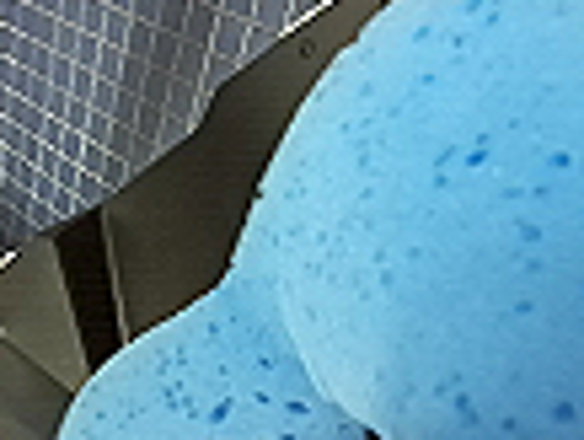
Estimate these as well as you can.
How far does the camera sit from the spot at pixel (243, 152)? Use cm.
Roughly 28.5 cm from the viewpoint.
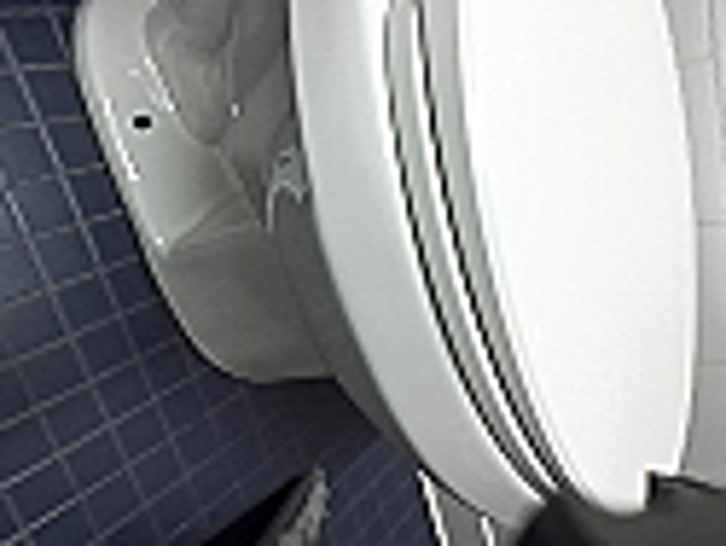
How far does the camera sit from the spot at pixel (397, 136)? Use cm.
Roughly 25.1 cm from the viewpoint.
